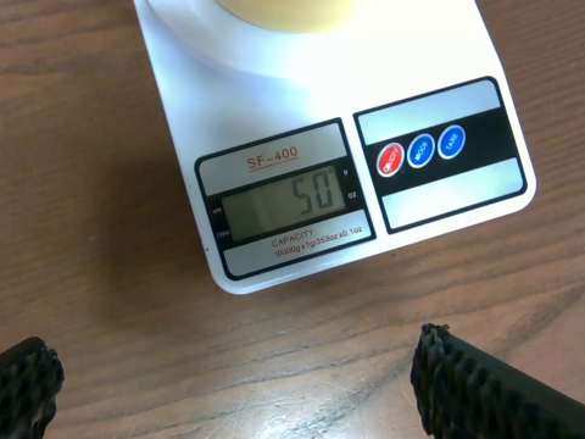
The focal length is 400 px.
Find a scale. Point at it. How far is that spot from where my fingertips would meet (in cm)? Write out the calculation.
Where the fingertips would meet: pixel (232, 360), depth ≈ 9.5 cm
Scale: pixel (347, 133), depth ≈ 17.5 cm
Forward = object depth - fingertip depth = 17.5 - 9.5 = 8.0 cm
Right of the fingertips ≈ 5.0 cm
Down from the fingertips ≈ -7.2 cm
Distance = sqrt(forward^2 + right^2 + down^2) = sqrt(8.0^2 + 5.0^2 + (-7.2)^2) = 11.9 cm
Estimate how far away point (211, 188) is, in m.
0.172
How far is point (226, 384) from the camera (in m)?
0.179
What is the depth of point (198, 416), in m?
0.177
